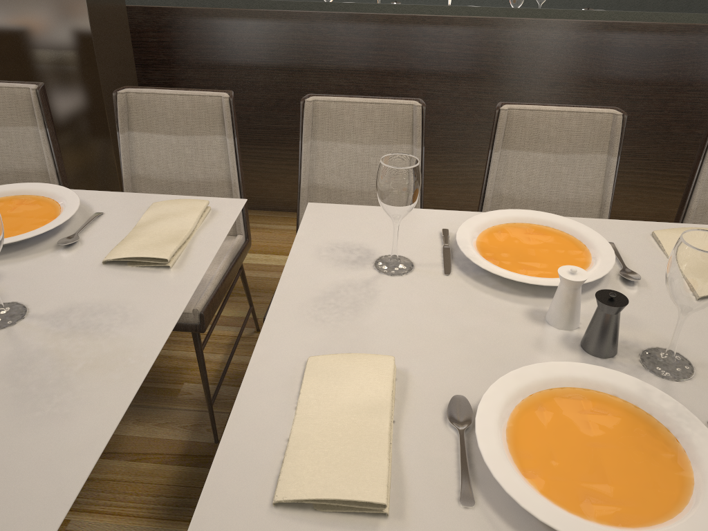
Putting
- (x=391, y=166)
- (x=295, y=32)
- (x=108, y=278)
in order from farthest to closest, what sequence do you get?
(x=295, y=32)
(x=108, y=278)
(x=391, y=166)

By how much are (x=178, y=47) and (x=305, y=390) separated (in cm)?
229

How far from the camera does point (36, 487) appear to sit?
0.77 metres

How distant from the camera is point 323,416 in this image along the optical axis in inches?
34.3

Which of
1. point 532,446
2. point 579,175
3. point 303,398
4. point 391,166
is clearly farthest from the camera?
point 579,175

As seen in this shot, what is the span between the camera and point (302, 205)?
74.7 inches

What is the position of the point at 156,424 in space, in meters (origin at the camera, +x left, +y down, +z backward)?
(0.60, 0.56, -1.87)

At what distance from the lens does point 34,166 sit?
6.39ft

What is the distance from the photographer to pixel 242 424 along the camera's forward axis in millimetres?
868

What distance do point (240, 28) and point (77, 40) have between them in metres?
0.74

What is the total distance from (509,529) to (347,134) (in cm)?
128

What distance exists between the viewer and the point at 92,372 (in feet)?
3.14

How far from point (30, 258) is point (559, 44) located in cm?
225

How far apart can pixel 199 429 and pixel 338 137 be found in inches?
38.3

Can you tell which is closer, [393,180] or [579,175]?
[393,180]

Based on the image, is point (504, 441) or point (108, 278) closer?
point (504, 441)

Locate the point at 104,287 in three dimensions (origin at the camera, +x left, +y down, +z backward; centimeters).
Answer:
(47, 9, -116)

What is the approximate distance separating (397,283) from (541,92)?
1874 millimetres

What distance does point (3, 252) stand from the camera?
1.27 meters

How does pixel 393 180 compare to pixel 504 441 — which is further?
pixel 393 180

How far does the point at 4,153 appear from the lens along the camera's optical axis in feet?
6.31

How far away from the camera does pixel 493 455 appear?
0.78 m

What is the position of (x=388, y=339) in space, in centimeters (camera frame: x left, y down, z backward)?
(-6, 17, -104)
